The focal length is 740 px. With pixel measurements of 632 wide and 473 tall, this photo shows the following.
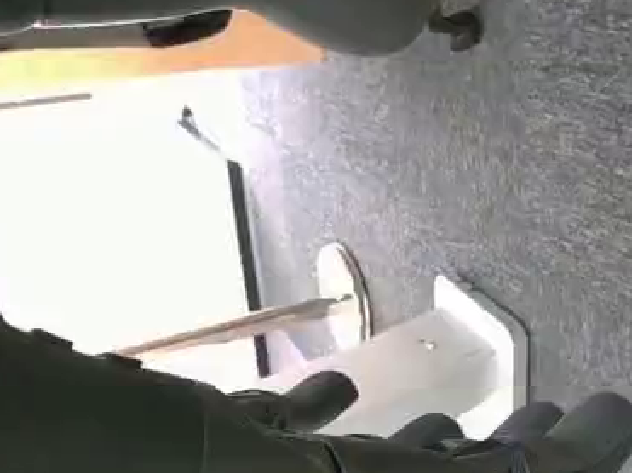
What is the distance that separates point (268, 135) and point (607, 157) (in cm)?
158.4

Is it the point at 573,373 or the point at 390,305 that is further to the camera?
the point at 390,305

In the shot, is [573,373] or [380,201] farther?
[380,201]

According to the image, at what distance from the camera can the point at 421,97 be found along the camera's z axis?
1.387 m

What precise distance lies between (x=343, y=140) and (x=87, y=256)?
175.2 centimetres

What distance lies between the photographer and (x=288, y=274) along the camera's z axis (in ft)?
8.350

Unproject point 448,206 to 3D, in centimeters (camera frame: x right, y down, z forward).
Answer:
(25.3, -5.6, 136.9)

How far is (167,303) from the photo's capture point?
10.856 feet

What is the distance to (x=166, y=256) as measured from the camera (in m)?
3.281

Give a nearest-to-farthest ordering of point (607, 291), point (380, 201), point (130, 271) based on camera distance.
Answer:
point (607, 291)
point (380, 201)
point (130, 271)

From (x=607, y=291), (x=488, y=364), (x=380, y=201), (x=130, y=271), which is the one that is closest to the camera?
(x=607, y=291)

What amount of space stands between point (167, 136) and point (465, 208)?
8.471 feet

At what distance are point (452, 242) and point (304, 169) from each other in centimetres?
82.5

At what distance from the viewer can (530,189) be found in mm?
1110

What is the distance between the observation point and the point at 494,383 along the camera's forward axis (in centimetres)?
126.5

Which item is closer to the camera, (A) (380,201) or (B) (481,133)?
(B) (481,133)

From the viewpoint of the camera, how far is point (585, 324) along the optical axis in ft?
3.434

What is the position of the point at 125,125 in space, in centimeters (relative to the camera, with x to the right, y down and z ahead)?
(-88.6, -53.3, 367.1)

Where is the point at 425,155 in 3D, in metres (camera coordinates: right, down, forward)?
(0.215, -0.158, 1.420)

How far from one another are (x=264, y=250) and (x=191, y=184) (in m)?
0.759

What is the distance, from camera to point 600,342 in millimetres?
1022

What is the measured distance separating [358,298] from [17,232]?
70.64 inches

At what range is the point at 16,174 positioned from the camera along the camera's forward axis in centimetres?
320.8
